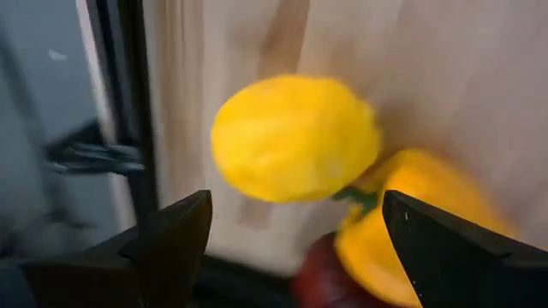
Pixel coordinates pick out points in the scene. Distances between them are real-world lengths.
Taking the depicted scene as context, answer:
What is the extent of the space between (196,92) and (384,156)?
0.122 metres

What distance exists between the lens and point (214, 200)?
0.218m

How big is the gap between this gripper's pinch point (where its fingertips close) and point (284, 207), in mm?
98

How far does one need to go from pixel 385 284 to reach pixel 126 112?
182 mm

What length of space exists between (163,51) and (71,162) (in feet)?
0.330

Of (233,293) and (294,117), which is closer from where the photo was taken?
(294,117)

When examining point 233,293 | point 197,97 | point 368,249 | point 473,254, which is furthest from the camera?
point 233,293

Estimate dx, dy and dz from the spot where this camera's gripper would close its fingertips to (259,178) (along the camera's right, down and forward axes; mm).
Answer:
(-17, -10, 9)

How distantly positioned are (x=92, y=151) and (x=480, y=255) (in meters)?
0.211

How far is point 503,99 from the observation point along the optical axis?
0.137 meters

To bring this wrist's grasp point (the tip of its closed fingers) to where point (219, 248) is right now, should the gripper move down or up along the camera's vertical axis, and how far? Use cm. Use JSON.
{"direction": "down", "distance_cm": 6.3}

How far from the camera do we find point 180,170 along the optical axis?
0.211 m

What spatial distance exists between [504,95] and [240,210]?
17.9cm

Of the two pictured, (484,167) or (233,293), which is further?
(233,293)

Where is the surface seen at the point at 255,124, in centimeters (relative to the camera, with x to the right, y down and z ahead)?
(-0.8, -1.3, 11.6)

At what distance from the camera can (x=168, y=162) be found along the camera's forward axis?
209mm

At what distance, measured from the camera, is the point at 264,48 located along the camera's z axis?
0.151 m

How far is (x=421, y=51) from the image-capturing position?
13.5 centimetres

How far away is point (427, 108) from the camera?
0.147 meters

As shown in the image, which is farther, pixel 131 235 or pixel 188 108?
pixel 188 108

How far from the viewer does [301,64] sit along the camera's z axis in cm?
15.1

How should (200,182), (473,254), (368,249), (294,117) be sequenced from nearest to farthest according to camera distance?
1. (473,254)
2. (294,117)
3. (368,249)
4. (200,182)

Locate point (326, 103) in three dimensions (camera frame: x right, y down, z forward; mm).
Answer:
(21, -22, 115)

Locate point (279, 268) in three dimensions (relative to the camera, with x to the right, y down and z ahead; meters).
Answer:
(0.003, 0.098, 0.242)

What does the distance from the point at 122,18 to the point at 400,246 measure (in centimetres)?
17.9

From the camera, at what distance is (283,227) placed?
216mm

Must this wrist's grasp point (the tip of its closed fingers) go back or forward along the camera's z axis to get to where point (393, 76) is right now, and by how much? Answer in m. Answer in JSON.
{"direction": "forward", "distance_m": 0.034}
